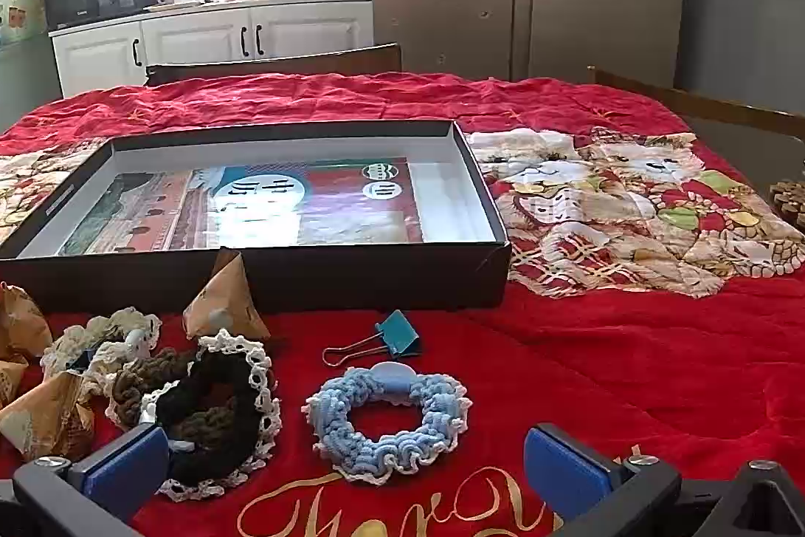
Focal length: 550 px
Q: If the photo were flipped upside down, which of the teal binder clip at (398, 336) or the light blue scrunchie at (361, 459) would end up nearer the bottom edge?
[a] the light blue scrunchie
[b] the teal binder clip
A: [b] the teal binder clip
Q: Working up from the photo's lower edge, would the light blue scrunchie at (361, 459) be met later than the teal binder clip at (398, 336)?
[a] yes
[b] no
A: [b] no
